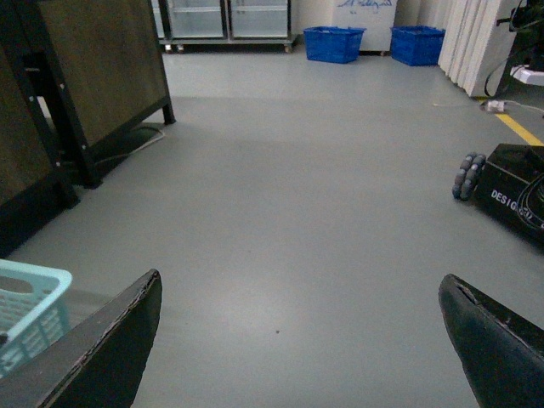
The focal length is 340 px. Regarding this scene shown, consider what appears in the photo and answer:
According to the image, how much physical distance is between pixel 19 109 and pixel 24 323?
0.73m

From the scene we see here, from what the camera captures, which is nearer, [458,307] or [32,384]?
[32,384]

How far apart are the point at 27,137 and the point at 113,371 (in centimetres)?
112.5

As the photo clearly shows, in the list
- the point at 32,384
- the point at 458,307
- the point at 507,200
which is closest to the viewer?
the point at 32,384

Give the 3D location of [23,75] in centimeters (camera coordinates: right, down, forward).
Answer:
(-68.9, -36.9, 92.9)

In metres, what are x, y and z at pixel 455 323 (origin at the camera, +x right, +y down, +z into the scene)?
(0.050, 0.032, 0.092)

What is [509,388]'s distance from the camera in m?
0.07

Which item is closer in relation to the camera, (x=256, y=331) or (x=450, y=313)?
(x=450, y=313)

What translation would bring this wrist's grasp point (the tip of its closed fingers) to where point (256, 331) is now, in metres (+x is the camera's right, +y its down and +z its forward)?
(-0.041, 0.238, 0.610)

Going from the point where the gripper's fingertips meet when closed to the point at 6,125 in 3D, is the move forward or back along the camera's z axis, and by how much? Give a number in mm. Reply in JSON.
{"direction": "forward", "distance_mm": 785}

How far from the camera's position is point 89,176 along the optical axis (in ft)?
4.04

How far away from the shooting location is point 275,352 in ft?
2.19

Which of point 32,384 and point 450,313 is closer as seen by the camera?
point 32,384

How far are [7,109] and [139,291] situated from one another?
3.548 feet

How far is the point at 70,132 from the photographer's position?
1140 mm

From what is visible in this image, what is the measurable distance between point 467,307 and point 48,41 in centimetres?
129.1

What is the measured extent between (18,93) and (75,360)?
1.13 meters

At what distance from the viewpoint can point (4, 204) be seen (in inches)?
35.19

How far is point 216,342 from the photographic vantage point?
688mm

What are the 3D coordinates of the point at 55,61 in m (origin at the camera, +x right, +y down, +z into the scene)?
(-0.675, -0.458, 1.046)

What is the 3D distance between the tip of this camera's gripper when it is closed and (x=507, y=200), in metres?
1.06

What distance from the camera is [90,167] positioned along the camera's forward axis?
48.27 inches

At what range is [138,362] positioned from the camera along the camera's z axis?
87 mm

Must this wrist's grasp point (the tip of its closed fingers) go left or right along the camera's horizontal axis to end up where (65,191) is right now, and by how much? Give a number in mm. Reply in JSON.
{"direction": "left", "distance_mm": 689}

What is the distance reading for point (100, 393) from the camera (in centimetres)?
7.1

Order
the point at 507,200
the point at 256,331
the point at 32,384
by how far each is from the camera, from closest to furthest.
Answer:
the point at 32,384, the point at 256,331, the point at 507,200

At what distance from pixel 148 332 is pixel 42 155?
1.15 meters
